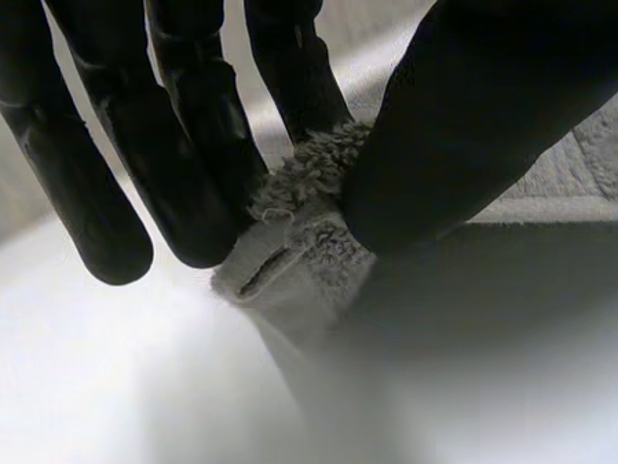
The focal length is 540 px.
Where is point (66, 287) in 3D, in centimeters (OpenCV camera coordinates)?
(-19.7, 4.5, 42.2)

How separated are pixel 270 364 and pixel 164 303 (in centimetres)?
10.2

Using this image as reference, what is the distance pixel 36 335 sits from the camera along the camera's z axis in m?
0.371

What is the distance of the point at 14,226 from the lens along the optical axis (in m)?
0.642

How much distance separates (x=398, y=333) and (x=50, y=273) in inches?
14.21

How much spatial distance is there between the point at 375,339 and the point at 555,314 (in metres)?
0.073

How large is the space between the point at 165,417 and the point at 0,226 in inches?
20.25

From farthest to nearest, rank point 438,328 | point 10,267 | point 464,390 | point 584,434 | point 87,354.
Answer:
point 10,267 > point 87,354 > point 438,328 > point 464,390 > point 584,434

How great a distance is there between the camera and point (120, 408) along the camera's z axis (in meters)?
0.259

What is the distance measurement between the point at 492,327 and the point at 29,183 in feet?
1.927

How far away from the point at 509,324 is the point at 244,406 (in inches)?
4.58

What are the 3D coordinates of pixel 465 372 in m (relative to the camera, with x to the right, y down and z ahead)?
(0.060, 0.054, 0.211)

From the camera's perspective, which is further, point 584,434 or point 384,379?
point 384,379

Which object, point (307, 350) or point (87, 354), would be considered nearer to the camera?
point (307, 350)

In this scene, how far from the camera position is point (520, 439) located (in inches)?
7.13

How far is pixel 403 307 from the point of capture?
251 mm

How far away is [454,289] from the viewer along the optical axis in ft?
0.822

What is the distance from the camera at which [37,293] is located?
1.452ft

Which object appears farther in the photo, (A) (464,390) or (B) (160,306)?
(B) (160,306)

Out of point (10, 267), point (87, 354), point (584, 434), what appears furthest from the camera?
point (10, 267)

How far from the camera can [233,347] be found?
0.265 metres

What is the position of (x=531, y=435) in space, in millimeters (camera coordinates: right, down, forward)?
(74, 68, 182)

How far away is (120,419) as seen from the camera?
0.826 ft
